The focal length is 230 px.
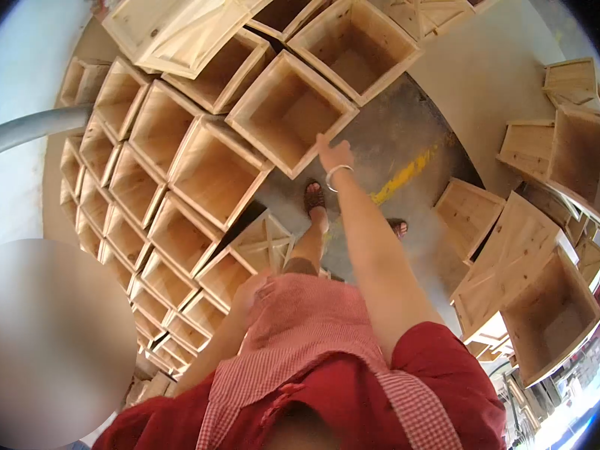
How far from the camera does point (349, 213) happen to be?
38.6 centimetres

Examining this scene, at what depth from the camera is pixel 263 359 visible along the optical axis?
252 mm

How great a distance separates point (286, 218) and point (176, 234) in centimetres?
51.7

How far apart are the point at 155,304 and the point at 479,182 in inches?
66.11

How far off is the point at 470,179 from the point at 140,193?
4.596 ft

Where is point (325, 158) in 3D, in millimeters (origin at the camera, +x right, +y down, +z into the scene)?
(59, -150, 502)

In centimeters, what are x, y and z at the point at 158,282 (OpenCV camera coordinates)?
(-68.5, 27.8, 94.6)

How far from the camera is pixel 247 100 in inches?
21.33

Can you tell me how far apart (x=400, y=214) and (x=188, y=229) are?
94.9cm

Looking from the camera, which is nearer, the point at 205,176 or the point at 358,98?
the point at 358,98

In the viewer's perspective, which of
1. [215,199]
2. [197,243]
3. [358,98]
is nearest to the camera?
[358,98]

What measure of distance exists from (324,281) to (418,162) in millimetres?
722

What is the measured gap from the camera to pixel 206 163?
0.761 meters

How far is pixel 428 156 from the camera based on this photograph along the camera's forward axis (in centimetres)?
92.5

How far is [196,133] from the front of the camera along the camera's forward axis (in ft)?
1.894

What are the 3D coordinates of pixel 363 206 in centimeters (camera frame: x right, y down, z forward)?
(10.6, -3.0, 37.3)

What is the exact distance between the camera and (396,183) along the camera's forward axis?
981 millimetres

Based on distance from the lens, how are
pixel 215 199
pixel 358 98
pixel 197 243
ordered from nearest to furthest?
pixel 358 98 → pixel 215 199 → pixel 197 243

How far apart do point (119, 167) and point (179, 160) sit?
32.7 centimetres

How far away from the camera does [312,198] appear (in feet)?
3.467

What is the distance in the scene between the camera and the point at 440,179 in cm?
94.0

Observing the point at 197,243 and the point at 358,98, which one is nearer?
the point at 358,98
